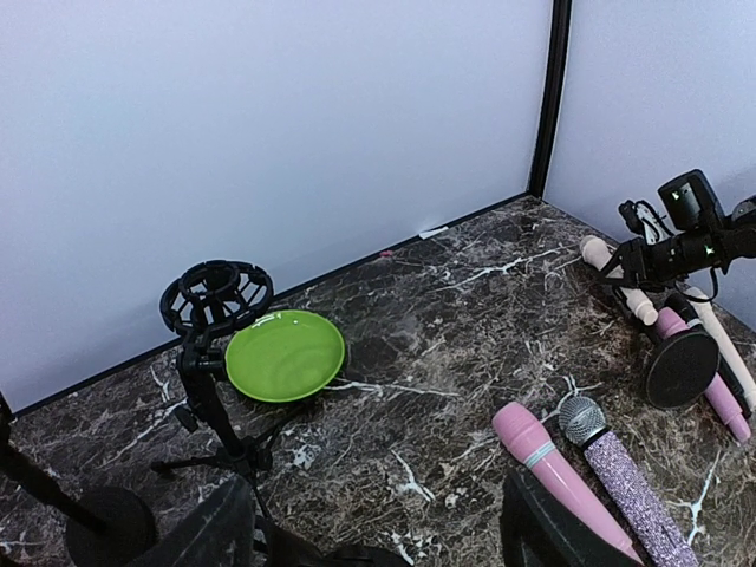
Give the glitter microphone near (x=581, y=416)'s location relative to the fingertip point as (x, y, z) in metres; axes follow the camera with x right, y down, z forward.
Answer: 0.220, 0.082, 0.275
